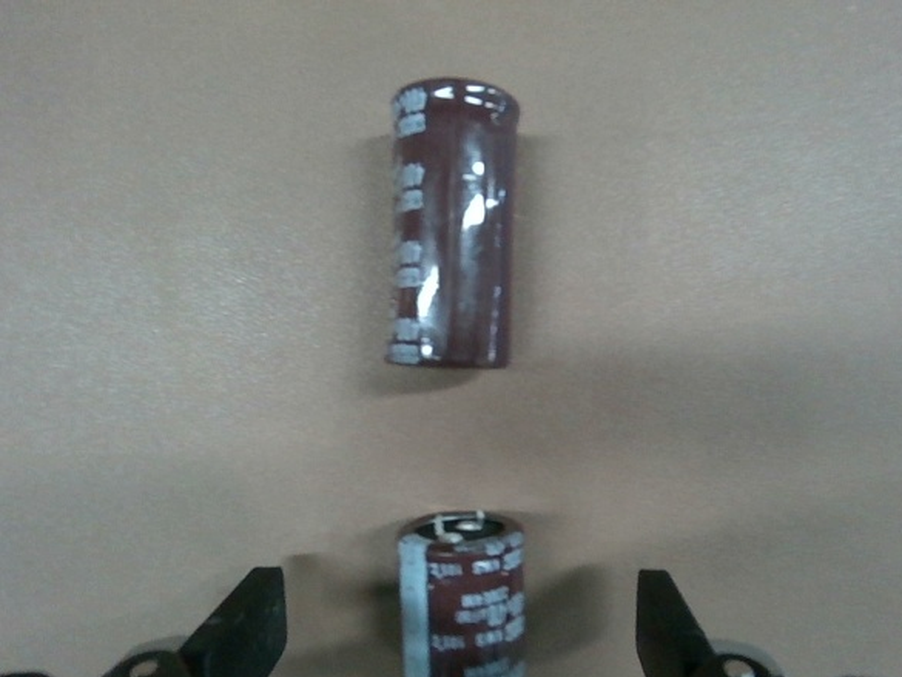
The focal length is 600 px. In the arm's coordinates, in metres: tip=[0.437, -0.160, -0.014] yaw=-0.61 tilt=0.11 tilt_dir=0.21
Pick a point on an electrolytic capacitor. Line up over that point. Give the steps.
Electrolytic capacitor: pixel (463, 633)
Spot straight below the gripper: (460, 602)
Offset right in the image ~ 0.000 m
Offset up in the image ~ 0.006 m (measured parallel to the ground, though from here the point appears below the landing spot)
Image right, in the arm's axes = (cos(yaw), sin(yaw)) = (cos(-0.61), sin(-0.61)) = (0.820, -0.573)
Image up, in the arm's axes = (-sin(yaw), cos(yaw)) = (0.573, 0.820)
Move = offset right * image right + offset up * image up = 0.000 * (0.820, -0.573) + 0.006 * (0.573, 0.820) = (0.003, 0.005) m
Goal = tip + move = (0.437, -0.160) + (0.003, 0.005) = (0.440, -0.155) m
Length of the move = sqrt(0.003**2 + 0.005**2) = 0.006 m
Lined up already (within 0.02 m)? 0.006 < 0.02, so yes
